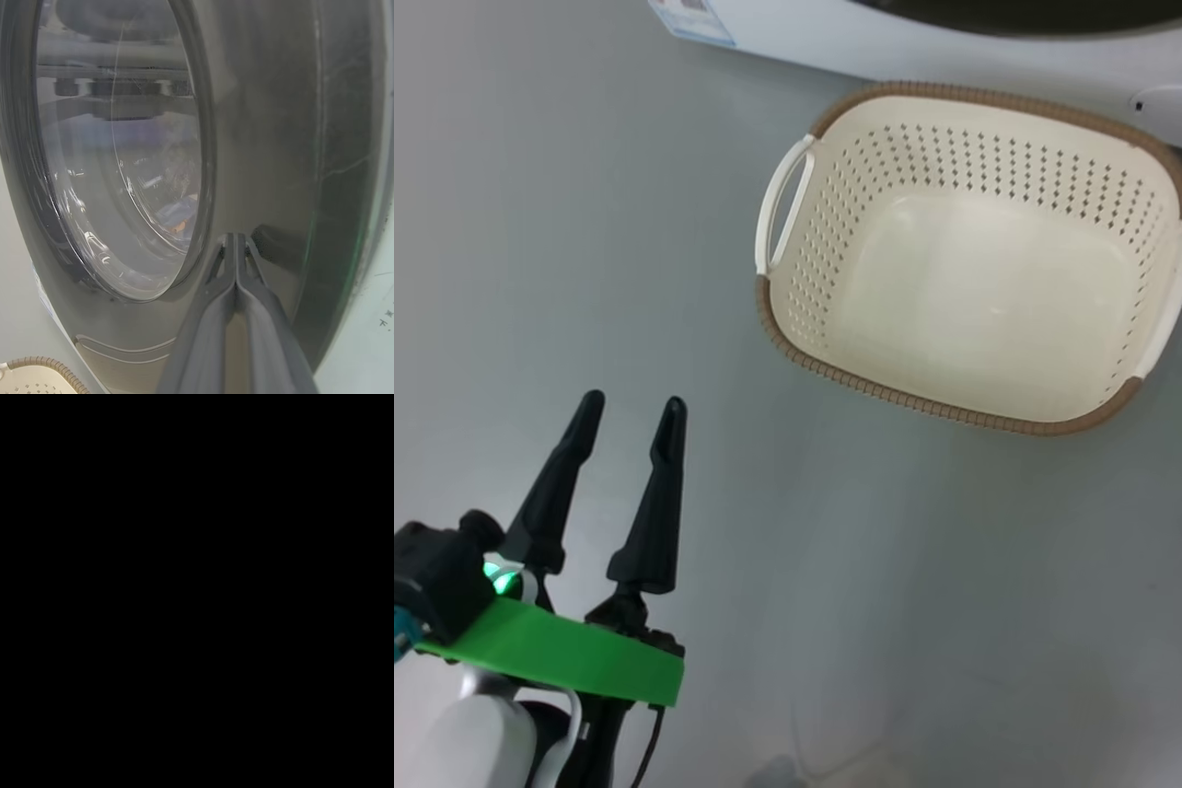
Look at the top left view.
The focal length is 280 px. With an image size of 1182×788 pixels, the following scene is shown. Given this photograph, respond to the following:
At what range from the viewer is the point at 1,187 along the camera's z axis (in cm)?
103.3

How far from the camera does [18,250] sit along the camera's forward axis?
775mm

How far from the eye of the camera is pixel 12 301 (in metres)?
0.63

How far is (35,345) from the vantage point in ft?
1.80

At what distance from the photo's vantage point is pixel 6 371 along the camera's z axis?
14.80 inches
